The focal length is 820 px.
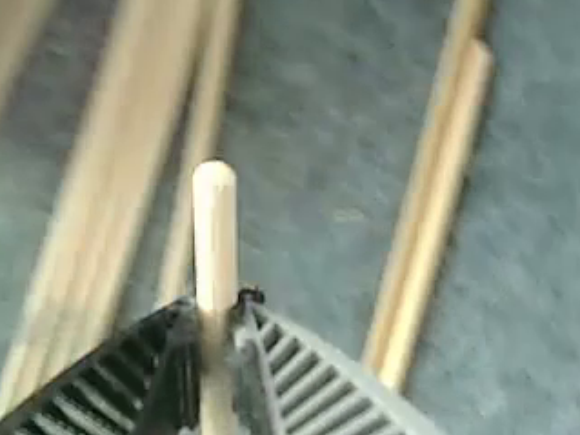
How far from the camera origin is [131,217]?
241mm

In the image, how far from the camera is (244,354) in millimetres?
122

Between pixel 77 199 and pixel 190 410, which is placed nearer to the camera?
pixel 190 410

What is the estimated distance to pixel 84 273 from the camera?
24.7cm

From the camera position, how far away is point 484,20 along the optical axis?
0.690ft

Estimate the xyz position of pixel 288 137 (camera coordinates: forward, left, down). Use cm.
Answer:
(22.7, 0.1, -2.2)

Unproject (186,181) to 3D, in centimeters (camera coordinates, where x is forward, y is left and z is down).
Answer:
(23.7, 3.0, -1.1)

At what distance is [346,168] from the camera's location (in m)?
0.23

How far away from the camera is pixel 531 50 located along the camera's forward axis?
0.683 ft

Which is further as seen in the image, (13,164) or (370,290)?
(13,164)

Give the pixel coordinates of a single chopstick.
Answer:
[217,210]

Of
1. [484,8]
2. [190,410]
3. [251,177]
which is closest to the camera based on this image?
[190,410]

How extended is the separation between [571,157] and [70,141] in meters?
0.14

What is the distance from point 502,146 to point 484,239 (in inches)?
0.96

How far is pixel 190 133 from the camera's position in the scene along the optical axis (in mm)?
234

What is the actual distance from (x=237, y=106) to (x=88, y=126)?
47 millimetres

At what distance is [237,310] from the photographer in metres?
0.13

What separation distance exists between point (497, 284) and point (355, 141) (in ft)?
0.17
